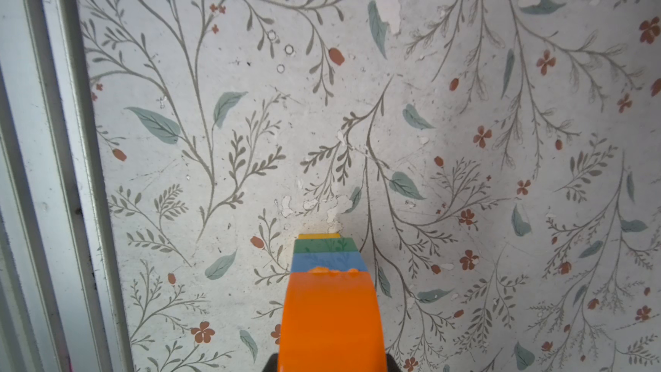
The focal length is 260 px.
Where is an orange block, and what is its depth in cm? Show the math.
Pixel: (332, 363)
Edges: (278, 364), (385, 364)
Span in the image = 385 - 278 = 107 px
Real span: about 3.3 cm
Distance = focal length * real span / span in the image = 260 * 3.3 / 107 = 8.0 cm
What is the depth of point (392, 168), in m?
0.19
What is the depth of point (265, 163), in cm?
18.2
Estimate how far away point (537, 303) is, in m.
0.24
